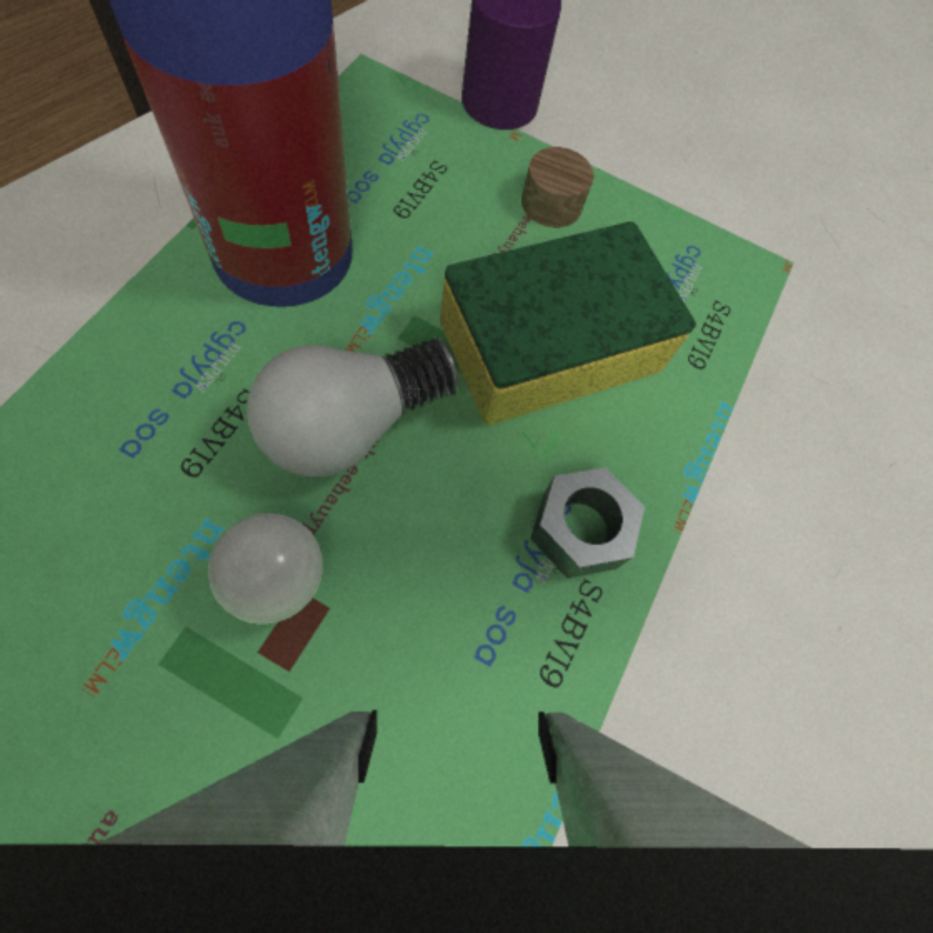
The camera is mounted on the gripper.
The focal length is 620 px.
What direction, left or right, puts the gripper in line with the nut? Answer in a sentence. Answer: For the nut, it's right.
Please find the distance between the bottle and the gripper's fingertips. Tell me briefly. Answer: Estimated at 19.7 cm.
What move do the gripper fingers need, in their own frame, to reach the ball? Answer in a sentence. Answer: You'd move 6.5 cm left, 1.4 cm up and 7.5 cm forward.
